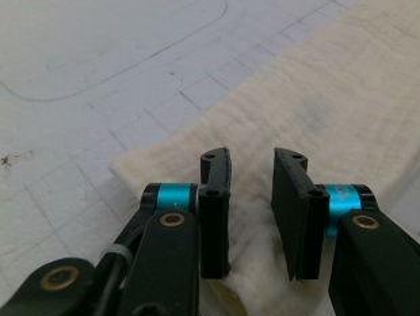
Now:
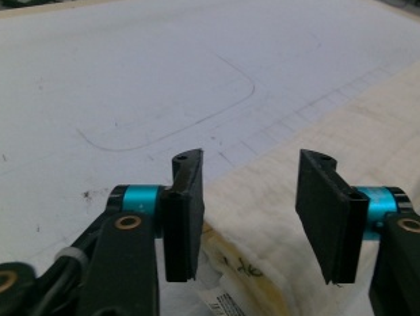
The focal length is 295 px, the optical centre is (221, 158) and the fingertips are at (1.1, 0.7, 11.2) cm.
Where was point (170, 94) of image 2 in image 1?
[118, 22]
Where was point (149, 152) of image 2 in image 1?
[89, 99]
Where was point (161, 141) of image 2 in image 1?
[106, 83]
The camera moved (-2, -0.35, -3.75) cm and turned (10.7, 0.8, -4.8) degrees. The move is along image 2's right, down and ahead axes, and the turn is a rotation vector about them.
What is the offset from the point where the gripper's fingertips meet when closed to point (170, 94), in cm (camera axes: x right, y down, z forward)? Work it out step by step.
In image 1: (118, 22)
Lens distortion: small
Without the rotation = (118, 22) rotated by (-10.7, -0.8, 4.8) degrees = (129, 76)
Parallax in x = 129 - 170 = -41 px
Pixels from centre = 129 - 221 = -92 px
Depth = (focal length · move right - pixels from centre · move ahead) / parallax = (295 · (-2) - (-92) · (-3.75)) / (-41) = (-590 - 345) / (-41) = -935 / (-41) = 22.8 cm
Right of the camera = (x - centre x) · depth / focal length = (170 - 221) · 22.8 / 295 = -3.9 cm
Down from the camera = (y - centre y) · depth / focal length = (94 - 158) · 22.8 / 295 = -4.9 cm
Offset = (right, down, depth) - fingertips = (-3.9, -4.9, 22.8) - (1.1, 0.7, 11.2) = (-5.0, -5.6, 11.6) cm
Between the fingers? no
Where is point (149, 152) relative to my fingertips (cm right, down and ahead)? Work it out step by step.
In image 1: (89, 99)
Lens distortion: small
Without the rotation = (89, 99) rotated by (-10.7, -0.8, 4.8) degrees = (90, 144)
Parallax in x = 90 - 149 = -59 px
Pixels from centre = 90 - 221 = -131 px
Depth = (focal length · move right - pixels from centre · move ahead) / parallax = (295 · (-2) - (-131) · (-3.75)) / (-59) = (-590 - 491.25) / (-59) = -1081.25 / (-59) = 18.3 cm
Right of the camera = (x - centre x) · depth / focal length = (149 - 221) · 18.3 / 295 = -4.5 cm
Down from the camera = (y - centre y) · depth / focal length = (152 - 158) · 18.3 / 295 = -0.4 cm
Offset = (right, down, depth) - fingertips = (-4.5, -0.4, 18.3) - (1.1, 0.7, 11.2) = (-5.6, -1.1, 7.1) cm
Between the fingers? no
